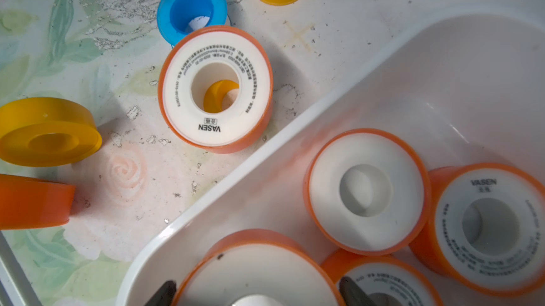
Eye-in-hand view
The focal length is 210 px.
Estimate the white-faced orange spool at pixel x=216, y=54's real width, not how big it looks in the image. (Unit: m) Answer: 0.073m
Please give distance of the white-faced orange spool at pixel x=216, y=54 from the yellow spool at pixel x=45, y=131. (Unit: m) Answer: 0.123m
